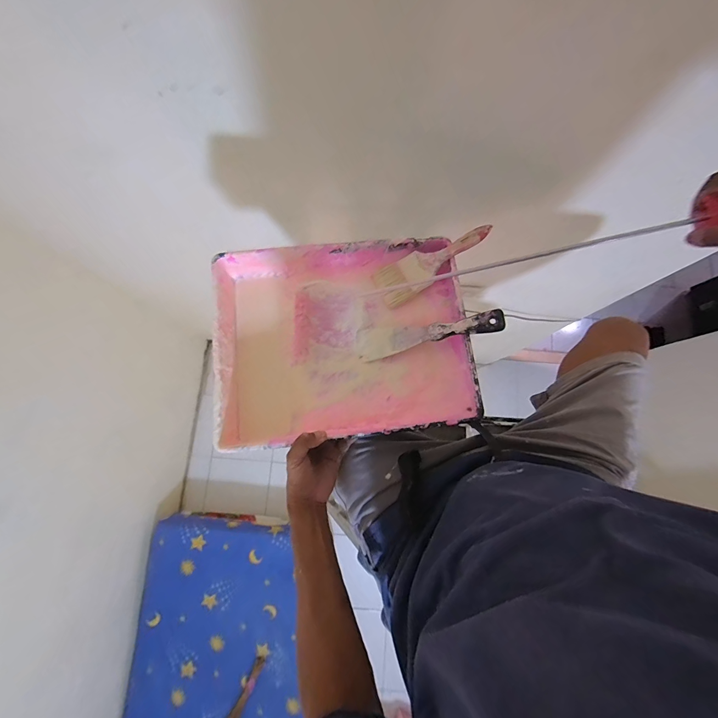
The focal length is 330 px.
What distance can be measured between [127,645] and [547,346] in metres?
3.155

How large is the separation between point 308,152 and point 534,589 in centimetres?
89.2

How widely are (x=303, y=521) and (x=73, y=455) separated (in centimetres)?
170.9

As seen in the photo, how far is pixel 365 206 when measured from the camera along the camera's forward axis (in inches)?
35.61

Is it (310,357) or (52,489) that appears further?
(52,489)

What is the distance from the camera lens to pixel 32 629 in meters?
1.290

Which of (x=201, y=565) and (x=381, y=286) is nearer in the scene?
(x=381, y=286)

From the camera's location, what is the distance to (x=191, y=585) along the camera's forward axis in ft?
6.091

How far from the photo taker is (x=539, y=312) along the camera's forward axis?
1.416m

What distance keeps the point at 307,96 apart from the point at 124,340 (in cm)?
163.8

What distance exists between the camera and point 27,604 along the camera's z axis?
1.272 metres

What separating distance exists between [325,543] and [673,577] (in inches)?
12.80

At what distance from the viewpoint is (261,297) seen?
54.0 centimetres

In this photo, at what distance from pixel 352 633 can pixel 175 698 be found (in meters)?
2.399

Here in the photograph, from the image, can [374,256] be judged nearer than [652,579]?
No

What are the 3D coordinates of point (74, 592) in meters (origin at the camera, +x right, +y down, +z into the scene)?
(-1.275, 1.048, 1.494)

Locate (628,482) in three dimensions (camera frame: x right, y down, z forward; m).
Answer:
(0.376, 0.173, 0.465)

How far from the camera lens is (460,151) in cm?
75.4

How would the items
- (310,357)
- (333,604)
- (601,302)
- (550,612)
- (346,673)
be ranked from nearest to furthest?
(550,612)
(346,673)
(333,604)
(310,357)
(601,302)

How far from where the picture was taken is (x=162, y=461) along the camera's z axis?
2041 mm

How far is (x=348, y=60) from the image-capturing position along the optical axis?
2.185 feet

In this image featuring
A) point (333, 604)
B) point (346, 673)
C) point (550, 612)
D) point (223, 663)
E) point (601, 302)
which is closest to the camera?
point (550, 612)

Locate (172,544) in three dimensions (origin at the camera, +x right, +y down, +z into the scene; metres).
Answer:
(-1.052, 1.049, 1.880)
